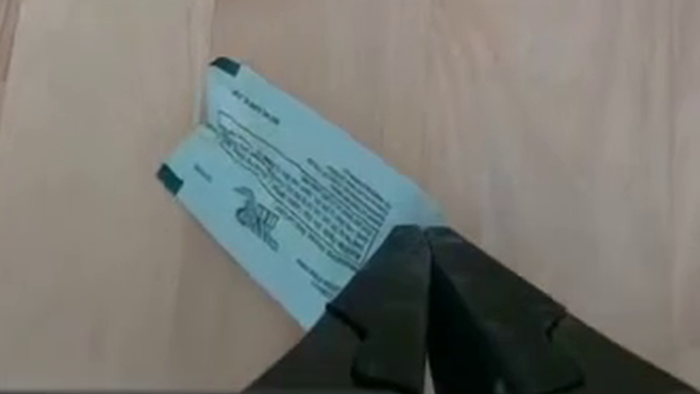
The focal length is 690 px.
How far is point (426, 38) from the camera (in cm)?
14.2
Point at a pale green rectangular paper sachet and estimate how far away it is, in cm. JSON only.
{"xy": [296, 197], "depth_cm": 13.5}
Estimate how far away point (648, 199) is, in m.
0.13
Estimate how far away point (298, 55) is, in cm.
14.6
